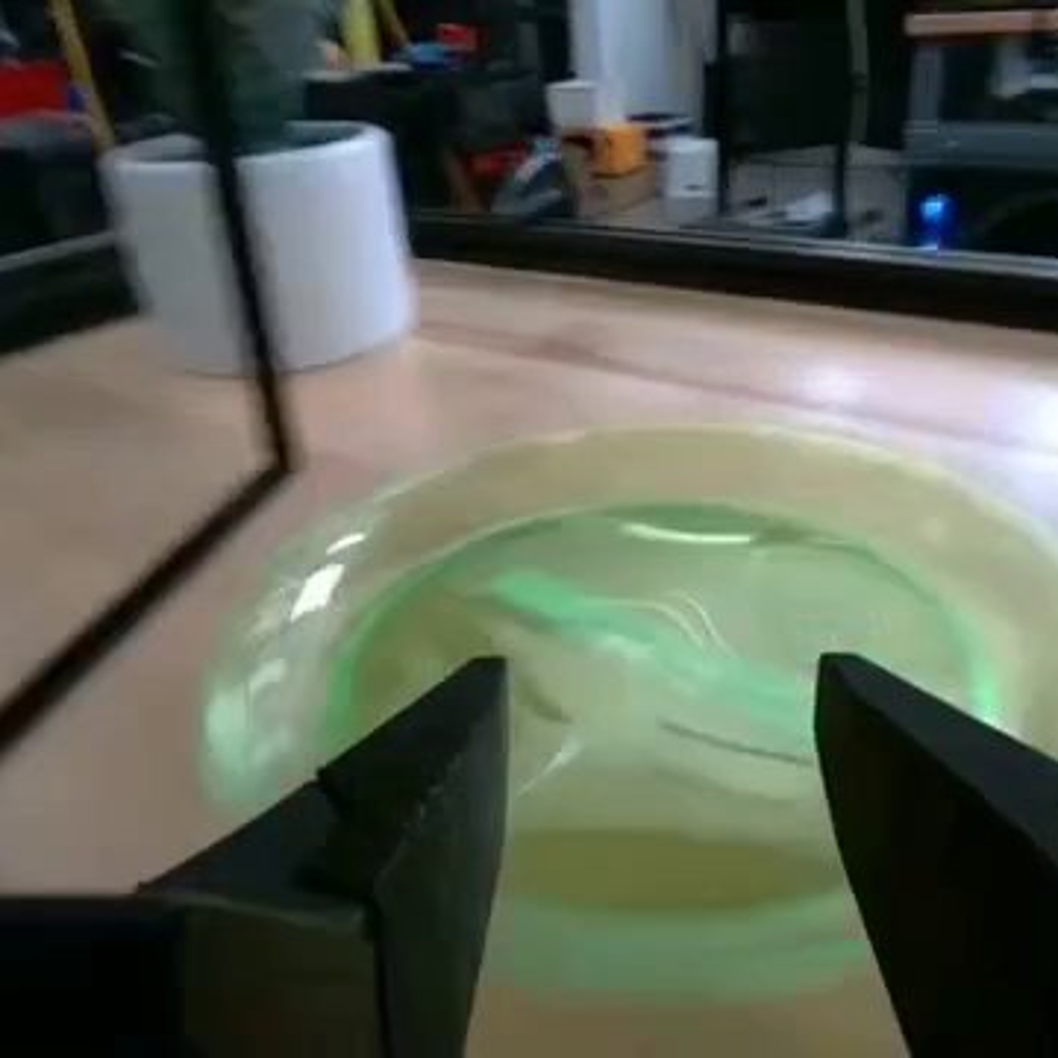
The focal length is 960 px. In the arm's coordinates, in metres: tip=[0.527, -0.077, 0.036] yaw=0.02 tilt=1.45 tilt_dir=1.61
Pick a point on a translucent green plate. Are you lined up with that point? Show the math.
Translucent green plate: at (656, 559)
Where the gripper would land if it went straight down: (693, 936)
Error right in the picture ≈ 0.002 m
Error up in the picture ≈ 0.098 m
Picture right, in the arm's axes = (cos(yaw), sin(yaw)) = (cos(0.02), sin(0.02)) = (1.000, 0.020)
Picture up, in the arm's axes = (-sin(yaw), cos(yaw)) = (-0.020, 1.000)
Move = error right * picture right + error up * picture up = 0.002 * (1.000, 0.020) + 0.098 * (-0.020, 1.000) = (0.000, 0.098) m
New position = tip + move = (0.527, -0.077) + (0.000, 0.098) = (0.527, 0.021) m
Length of the move = sqrt(0.000^2 + 0.098^2) = 0.098 m
Lined up (within 0.02 m)? 0.098 >= 0.02, so no
